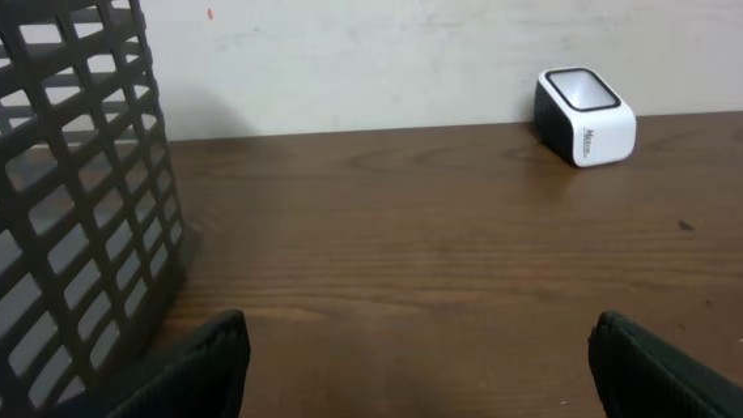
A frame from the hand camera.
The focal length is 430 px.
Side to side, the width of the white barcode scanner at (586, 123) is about 124 mm.
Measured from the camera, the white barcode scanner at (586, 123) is 479 mm away.
